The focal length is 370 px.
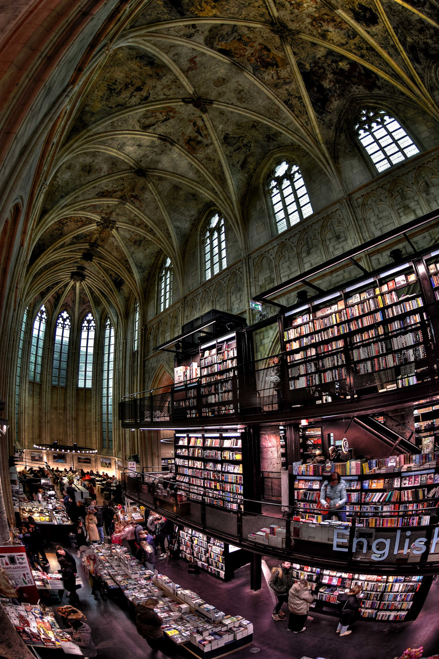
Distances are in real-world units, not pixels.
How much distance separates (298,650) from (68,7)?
9.11 metres

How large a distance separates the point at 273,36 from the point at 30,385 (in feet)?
75.4

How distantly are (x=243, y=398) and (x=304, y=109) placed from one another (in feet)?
31.0

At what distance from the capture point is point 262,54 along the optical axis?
36.2ft

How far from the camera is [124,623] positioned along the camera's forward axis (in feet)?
20.5

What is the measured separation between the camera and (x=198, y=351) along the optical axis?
487 inches

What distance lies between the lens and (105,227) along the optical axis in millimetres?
18703

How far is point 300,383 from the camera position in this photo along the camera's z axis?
7934 millimetres

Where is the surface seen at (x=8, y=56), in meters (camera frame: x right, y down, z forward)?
(-2.41, -3.12, 4.19)

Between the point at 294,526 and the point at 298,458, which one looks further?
the point at 298,458

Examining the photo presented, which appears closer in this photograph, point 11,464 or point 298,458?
point 298,458

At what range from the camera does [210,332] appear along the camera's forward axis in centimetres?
1253

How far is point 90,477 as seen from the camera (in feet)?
62.4

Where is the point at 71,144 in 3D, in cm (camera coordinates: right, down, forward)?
(-481, -601, 1188)

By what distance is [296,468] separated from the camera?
24.8 feet

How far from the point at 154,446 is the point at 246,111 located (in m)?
15.8

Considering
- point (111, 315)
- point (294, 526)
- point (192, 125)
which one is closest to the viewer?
point (294, 526)

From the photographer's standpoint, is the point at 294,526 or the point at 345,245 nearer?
the point at 294,526

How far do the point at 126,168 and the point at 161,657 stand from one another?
15.8 meters

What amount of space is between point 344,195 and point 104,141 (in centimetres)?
908

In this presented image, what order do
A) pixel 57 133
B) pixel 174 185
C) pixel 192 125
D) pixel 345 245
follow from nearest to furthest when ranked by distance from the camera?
pixel 57 133 → pixel 345 245 → pixel 192 125 → pixel 174 185

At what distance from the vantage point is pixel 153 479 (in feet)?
40.2

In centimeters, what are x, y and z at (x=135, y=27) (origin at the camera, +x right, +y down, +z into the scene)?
(-223, -799, 970)
